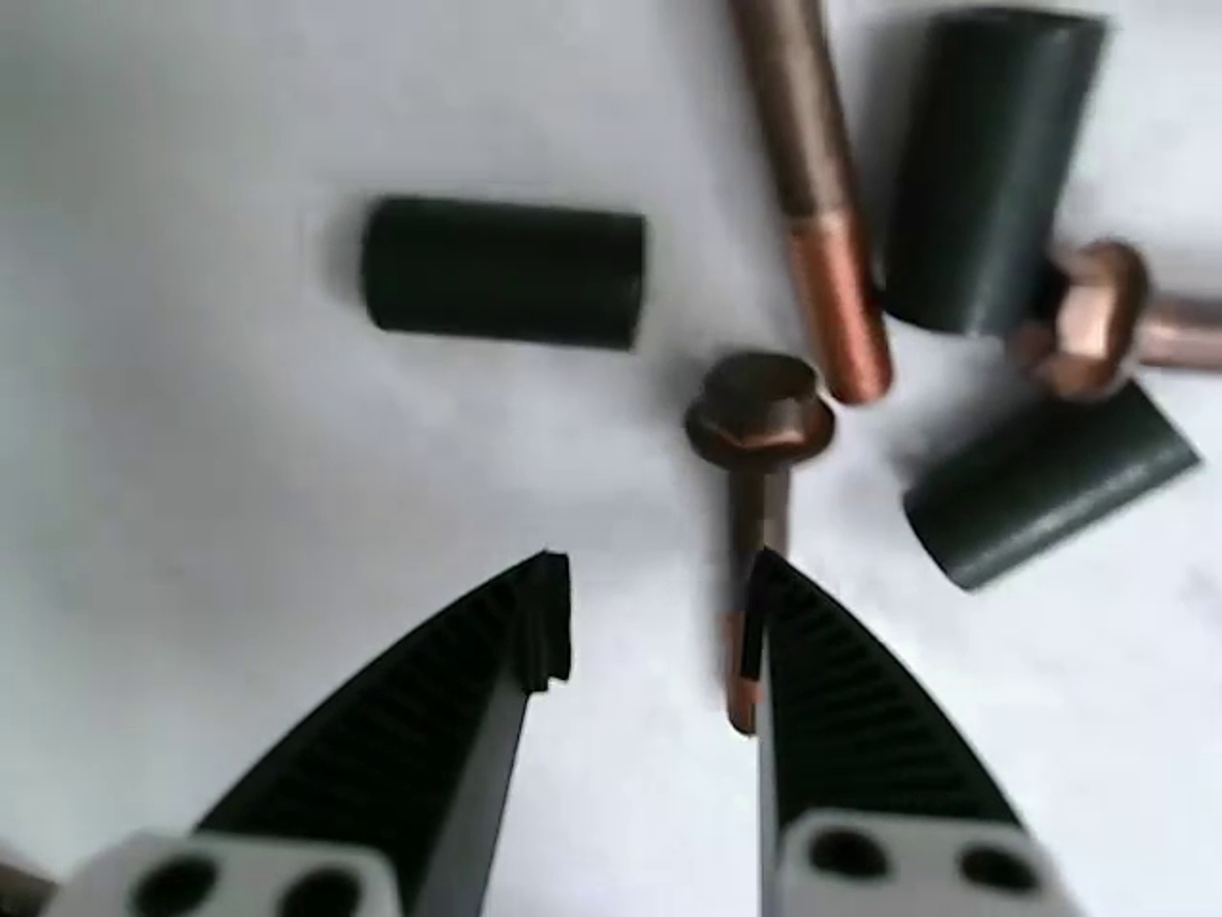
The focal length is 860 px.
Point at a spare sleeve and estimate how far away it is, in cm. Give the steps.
Position in the image: (506, 274)
Edges: (361, 260), (643, 282)
Apparent size = sqrt((643 - 361)**2 + (282 - 260)**2) = 283 px
Physical size ~ 3.9 cm
Distance from the camera = focal length * physical size / apparent size = 860 * 3.9 / 283 = 11.9 cm
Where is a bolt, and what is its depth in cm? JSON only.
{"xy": [758, 461], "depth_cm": 12.6}
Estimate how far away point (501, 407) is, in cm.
13.8
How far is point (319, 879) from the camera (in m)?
0.073
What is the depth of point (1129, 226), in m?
0.113
